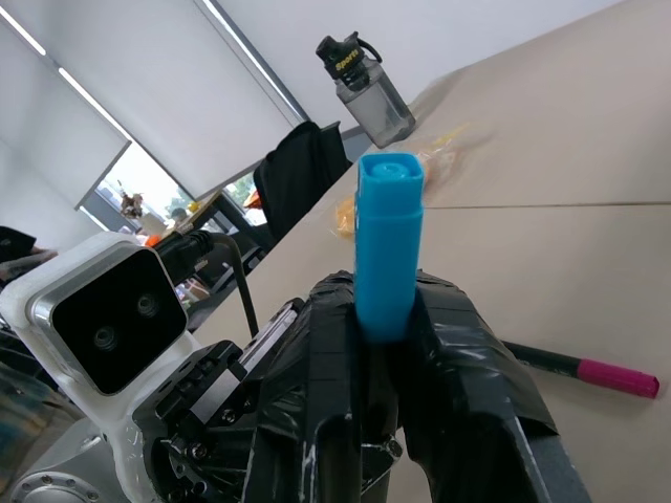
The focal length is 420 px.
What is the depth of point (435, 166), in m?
0.47
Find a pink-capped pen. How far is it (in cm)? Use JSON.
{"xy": [582, 369], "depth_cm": 20.9}
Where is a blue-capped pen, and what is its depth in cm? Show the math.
Position in the image: (388, 241)
Edge pixels: (385, 343), (391, 151)
Apparent size = sqrt((391 - 385)^2 + (343 - 151)^2) = 192 px
Physical size ≈ 3.3 cm
Distance = focal length * physical size / apparent size = 420 * 3.3 / 192 = 7.2 cm
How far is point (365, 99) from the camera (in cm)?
66.1
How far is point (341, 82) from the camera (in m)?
0.65
